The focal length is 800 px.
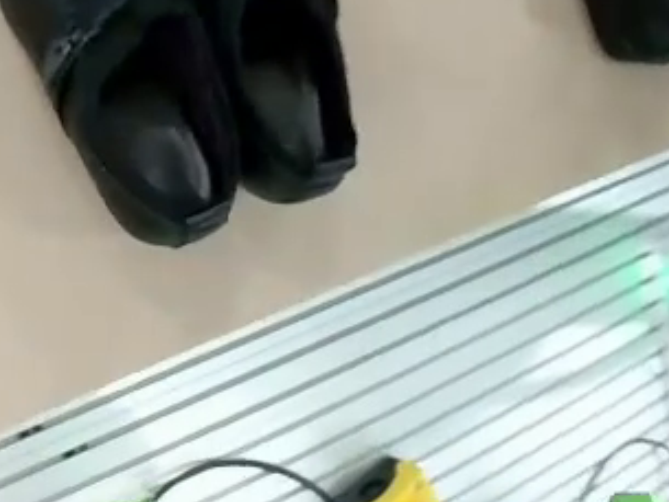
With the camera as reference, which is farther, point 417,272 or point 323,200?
point 417,272

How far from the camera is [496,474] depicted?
30.73 inches

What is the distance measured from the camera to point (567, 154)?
59.6 centimetres

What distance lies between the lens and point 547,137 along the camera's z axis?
586 mm

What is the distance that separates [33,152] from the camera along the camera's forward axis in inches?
17.04

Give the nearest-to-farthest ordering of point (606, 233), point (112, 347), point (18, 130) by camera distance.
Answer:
1. point (18, 130)
2. point (112, 347)
3. point (606, 233)

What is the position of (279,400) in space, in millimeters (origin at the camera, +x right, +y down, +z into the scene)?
(-47, 127, 669)

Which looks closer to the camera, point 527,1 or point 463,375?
point 527,1

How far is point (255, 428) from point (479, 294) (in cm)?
24.7

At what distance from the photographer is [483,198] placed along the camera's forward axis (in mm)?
566

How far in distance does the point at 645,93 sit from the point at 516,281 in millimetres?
229

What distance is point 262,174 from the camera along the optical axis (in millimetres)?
422

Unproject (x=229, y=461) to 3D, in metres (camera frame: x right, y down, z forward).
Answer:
(-0.090, 0.177, 0.652)

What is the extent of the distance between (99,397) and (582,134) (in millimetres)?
432

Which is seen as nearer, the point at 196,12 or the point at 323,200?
the point at 196,12

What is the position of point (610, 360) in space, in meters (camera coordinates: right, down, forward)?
(0.302, 0.118, 0.828)

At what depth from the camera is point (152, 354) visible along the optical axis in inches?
18.80

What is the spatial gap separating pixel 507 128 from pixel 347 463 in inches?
13.16

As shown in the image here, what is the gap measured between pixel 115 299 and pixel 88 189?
0.067m

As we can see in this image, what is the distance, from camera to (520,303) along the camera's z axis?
2.514ft

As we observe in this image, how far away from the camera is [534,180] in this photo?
0.584 m

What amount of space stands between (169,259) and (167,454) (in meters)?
0.228

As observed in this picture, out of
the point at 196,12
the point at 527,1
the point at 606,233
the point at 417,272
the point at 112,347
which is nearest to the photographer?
the point at 196,12
